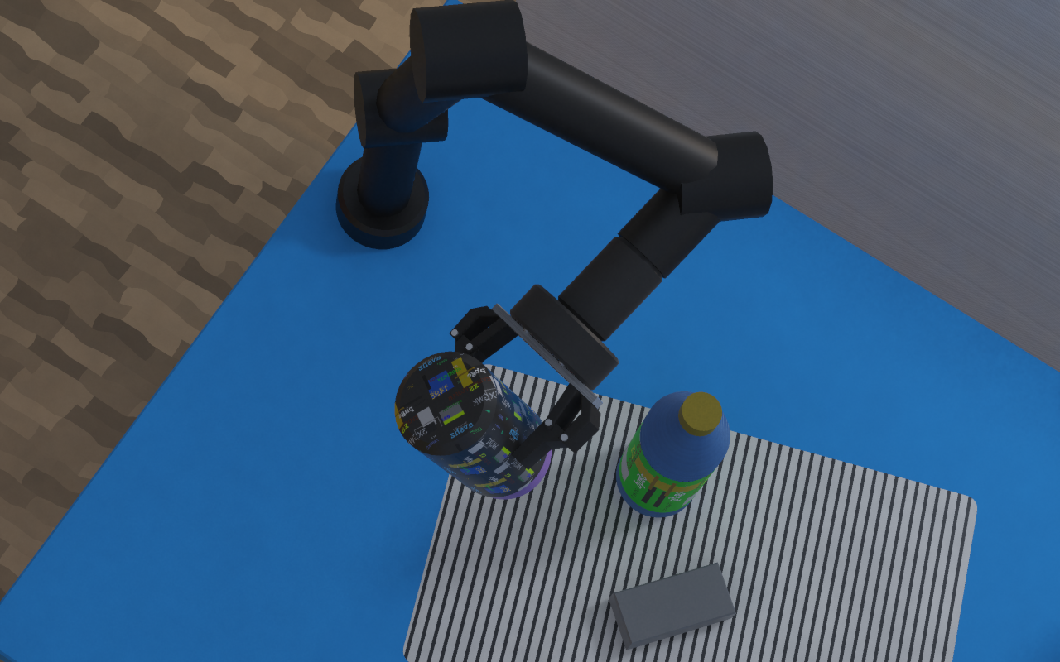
Operator: Would you say the jar at pixel <469, 424> sits under 3m away from the camera? (Y/N)
Robot: Y
Operator: camera to the block at pixel <672, 606> distance pls
(in meters) Roughly is fine.
Robot: 1.7
Operator: Which of point <398, 54> and point <897, 435> is at the front, depth-wise?
Robot: point <897, 435>
